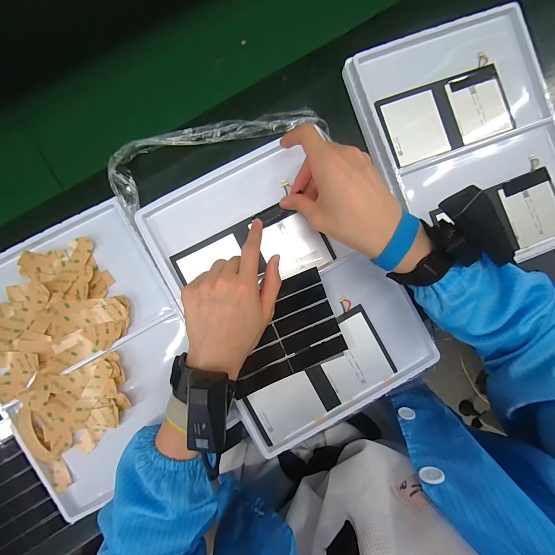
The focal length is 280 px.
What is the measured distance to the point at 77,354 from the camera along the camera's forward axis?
0.334 metres

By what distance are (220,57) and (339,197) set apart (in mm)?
305

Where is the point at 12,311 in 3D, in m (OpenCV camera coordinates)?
(-0.313, 0.041, 0.330)

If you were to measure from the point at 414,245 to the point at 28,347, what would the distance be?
1.451ft

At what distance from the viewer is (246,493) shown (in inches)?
14.75

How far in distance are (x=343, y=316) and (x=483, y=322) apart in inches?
5.32

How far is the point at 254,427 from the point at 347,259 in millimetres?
222

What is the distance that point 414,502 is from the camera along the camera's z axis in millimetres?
227

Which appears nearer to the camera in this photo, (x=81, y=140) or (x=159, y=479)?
(x=159, y=479)

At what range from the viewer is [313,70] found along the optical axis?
0.377 meters

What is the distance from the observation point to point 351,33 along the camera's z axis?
1.300 feet

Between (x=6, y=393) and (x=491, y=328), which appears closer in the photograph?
(x=491, y=328)

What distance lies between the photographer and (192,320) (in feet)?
0.916

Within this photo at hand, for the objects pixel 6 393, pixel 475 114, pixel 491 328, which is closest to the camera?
pixel 491 328

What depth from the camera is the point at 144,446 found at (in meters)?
0.279

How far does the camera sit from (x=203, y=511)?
27.3 cm

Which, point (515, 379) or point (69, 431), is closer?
point (515, 379)

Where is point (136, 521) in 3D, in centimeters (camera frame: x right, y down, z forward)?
(-12.9, 22.2, 25.2)

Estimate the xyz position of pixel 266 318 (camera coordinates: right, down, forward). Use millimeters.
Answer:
(-11, 43, 290)

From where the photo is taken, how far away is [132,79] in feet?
1.274

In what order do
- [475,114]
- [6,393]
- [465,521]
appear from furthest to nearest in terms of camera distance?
[475,114] > [6,393] > [465,521]

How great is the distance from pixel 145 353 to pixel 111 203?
0.193m

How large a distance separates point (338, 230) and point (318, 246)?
68 mm
